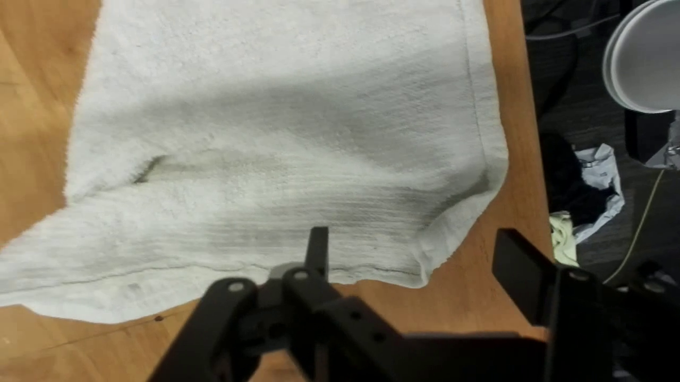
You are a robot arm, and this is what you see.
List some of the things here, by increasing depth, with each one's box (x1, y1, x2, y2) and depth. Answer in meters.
1. white towel: [0, 0, 507, 323], 0.247 m
2. black cloth: [540, 133, 616, 227], 1.120 m
3. pale yellow cloth: [549, 212, 580, 267], 1.127 m

